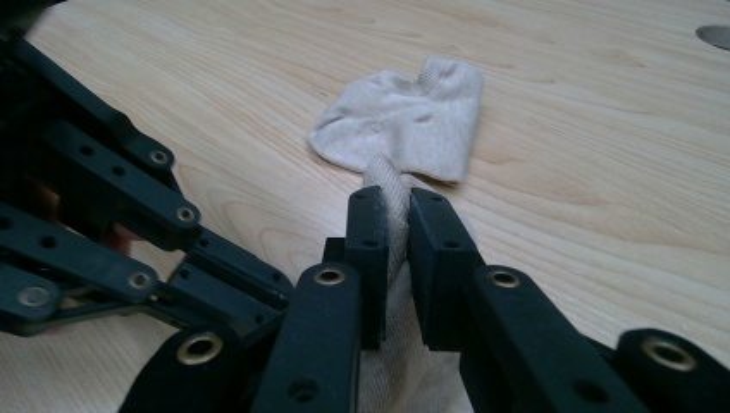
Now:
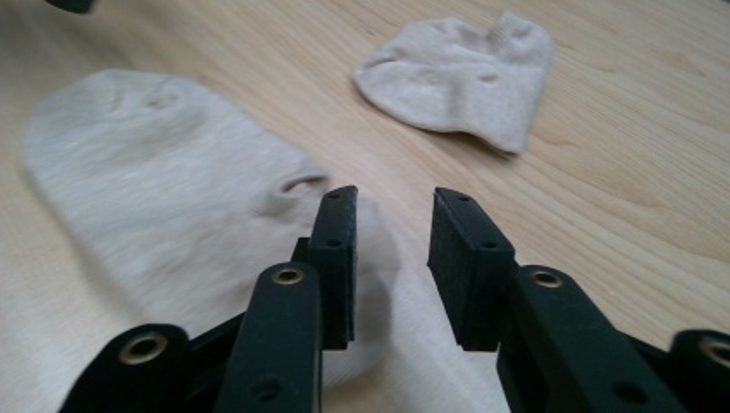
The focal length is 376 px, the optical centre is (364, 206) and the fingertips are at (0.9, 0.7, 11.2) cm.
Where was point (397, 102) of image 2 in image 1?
[347, 155]
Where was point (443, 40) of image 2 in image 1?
[380, 92]
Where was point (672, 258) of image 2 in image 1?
[617, 251]
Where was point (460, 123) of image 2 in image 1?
[402, 164]
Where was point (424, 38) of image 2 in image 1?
[363, 94]
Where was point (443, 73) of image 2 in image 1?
[384, 121]
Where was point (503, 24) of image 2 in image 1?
[428, 70]
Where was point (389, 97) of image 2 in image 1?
[341, 151]
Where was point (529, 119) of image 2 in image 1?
[466, 148]
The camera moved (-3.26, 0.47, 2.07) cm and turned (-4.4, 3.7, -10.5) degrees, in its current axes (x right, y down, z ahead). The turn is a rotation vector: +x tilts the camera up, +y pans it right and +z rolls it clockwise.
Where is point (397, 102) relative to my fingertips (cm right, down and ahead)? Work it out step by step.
In image 1: (347, 155)
Lens distortion: small
Corrected for the turn = (347, 155) rotated by (4.4, -3.7, 10.5) degrees = (335, 121)
Disparity in x = 335 - 397 = -62 px
Pixels from centre = 335 - 364 = -29 px
Depth = (focal length * move right - pixels from centre * move ahead) / disparity = (376 * (-3.26) - (-29) * 2.07) / (-62) = (-1225.76 - (-60.03)) / (-62) = -1165.73 / (-62) = 18.8 cm
Right of the camera = (x - centre x) * depth / focal length = (397 - 364) * 18.8 / 376 = 1.6 cm
Down from the camera = (y - centre y) * depth / focal length = (102 - 206) * 18.8 / 376 = -5.2 cm
Offset = (right, down, depth) - fingertips = (1.6, -5.2, 18.8) - (0.9, 0.7, 11.2) = (0.7, -5.9, 7.6) cm
Would the fingertips close on that exact spot? no
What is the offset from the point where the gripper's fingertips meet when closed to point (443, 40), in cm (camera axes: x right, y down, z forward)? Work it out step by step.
In image 1: (380, 92)
Lens distortion: small
Corrected for the turn = (380, 92) rotated by (4.4, -3.7, 10.5) degrees = (380, 63)
Disparity in x = 380 - 443 = -63 px
Pixels from centre = 380 - 364 = 16 px
Depth = (focal length * move right - pixels from centre * move ahead) / disparity = (376 * (-3.26) - 16 * 2.07) / (-63) = (-1225.76 - 33.12) / (-63) = -1258.88 / (-63) = 20.0 cm
Right of the camera = (x - centre x) * depth / focal length = (443 - 364) * 20.0 / 376 = 4.2 cm
Down from the camera = (y - centre y) * depth / focal length = (40 - 206) * 20.0 / 376 = -8.8 cm
Offset = (right, down, depth) - fingertips = (4.2, -8.8, 20.0) - (0.9, 0.7, 11.2) = (3.3, -9.5, 8.8) cm
Would the fingertips close on that exact spot? no
